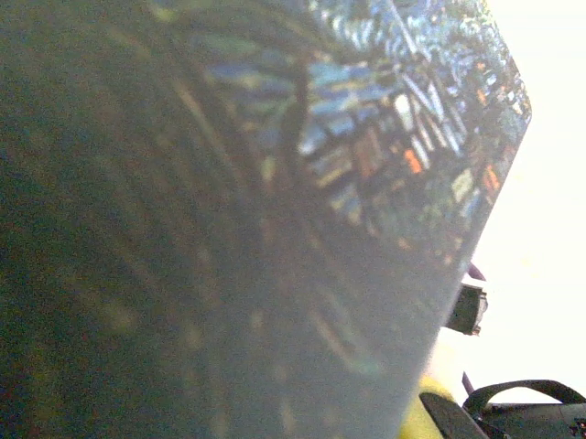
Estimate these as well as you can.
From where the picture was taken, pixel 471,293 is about 6.7 in away.
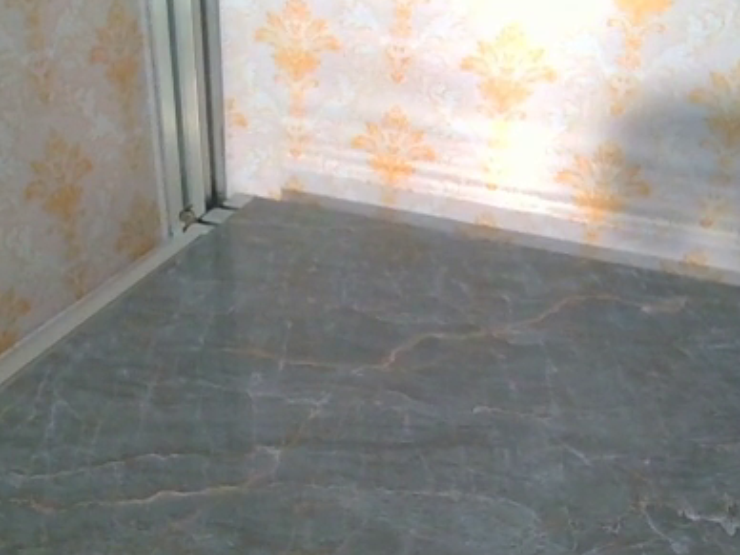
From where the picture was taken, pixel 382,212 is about 21.0 in away.
